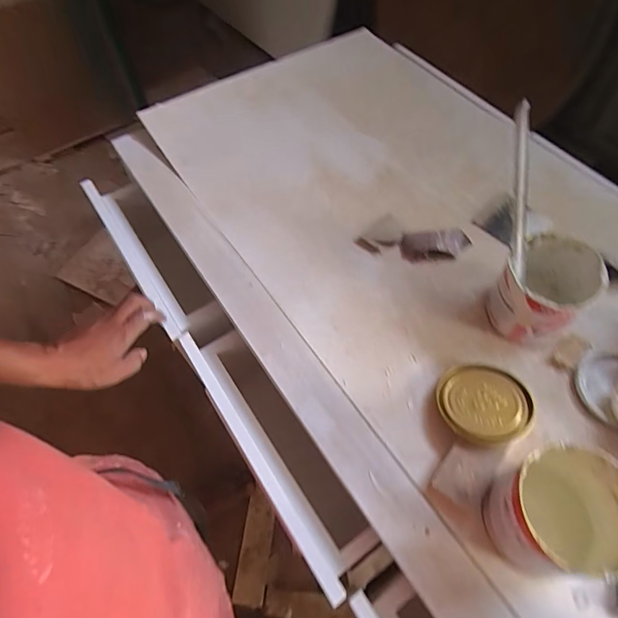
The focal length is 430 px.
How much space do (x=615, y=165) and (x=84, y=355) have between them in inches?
81.37

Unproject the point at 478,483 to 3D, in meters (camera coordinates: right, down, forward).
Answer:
(0.182, 0.187, 0.464)

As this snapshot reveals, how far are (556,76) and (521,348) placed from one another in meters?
1.679

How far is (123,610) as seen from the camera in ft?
1.042

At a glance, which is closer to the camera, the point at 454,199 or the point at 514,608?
the point at 514,608

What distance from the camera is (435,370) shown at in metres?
0.554

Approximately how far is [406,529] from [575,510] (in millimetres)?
167

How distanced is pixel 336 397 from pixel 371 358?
0.075 meters

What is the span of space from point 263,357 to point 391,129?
19.37 inches

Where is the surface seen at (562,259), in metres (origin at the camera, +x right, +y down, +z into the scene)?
(0.314, -0.062, 0.527)

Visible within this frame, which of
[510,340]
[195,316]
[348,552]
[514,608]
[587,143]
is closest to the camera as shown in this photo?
[514,608]

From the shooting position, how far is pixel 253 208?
2.276ft

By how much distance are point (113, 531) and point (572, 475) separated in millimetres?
426

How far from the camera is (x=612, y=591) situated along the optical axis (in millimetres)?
421

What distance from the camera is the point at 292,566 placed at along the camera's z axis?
1.184 meters

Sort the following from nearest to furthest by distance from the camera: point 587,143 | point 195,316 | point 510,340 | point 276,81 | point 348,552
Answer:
point 348,552 → point 510,340 → point 195,316 → point 276,81 → point 587,143

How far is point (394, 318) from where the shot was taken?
59.6 centimetres

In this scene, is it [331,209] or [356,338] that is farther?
[331,209]

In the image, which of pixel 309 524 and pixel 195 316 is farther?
pixel 195 316

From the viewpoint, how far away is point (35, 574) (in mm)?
276

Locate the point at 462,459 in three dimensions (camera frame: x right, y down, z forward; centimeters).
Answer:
(17.0, 16.6, 47.7)

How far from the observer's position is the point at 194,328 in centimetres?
64.8

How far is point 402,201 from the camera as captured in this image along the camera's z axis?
2.225 ft
